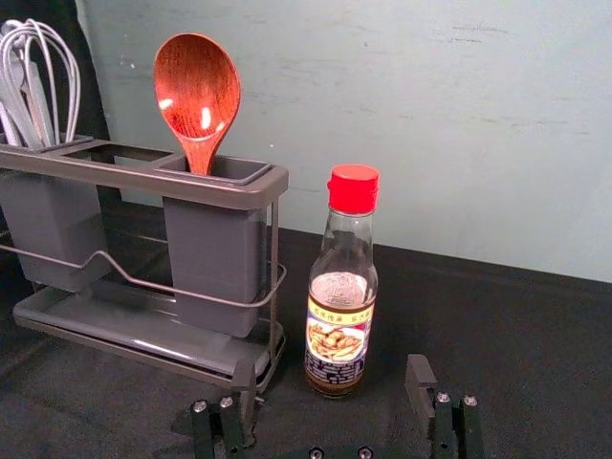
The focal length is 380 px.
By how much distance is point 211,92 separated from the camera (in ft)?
0.832

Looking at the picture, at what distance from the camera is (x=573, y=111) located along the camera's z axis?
65.1 cm

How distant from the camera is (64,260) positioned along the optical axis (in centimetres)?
29.7

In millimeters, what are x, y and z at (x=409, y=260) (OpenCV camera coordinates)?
(132, 38, 478)

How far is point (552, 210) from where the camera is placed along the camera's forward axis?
2.385ft

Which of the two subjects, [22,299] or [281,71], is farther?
[281,71]

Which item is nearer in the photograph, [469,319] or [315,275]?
[315,275]

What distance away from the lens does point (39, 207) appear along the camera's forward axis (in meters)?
0.279

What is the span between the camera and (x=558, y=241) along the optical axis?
0.748 meters

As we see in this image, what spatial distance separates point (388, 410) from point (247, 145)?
0.663m

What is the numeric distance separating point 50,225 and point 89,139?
72mm

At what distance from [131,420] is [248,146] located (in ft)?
2.143

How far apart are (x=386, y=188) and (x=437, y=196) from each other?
0.340 feet

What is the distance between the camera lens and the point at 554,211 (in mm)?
727

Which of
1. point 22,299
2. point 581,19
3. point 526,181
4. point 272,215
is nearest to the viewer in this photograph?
point 272,215

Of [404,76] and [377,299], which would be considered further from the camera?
[404,76]

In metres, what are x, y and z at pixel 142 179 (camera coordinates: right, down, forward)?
(-0.098, -0.031, 0.228)

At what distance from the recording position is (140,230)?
51.5 centimetres

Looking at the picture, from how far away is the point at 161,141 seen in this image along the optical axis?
881 millimetres

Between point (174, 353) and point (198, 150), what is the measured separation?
16.1cm

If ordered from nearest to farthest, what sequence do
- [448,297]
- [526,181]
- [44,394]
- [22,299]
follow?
1. [44,394]
2. [22,299]
3. [448,297]
4. [526,181]

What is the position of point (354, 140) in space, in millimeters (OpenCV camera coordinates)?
(99, -184, 767)

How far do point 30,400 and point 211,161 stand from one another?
21.7 cm
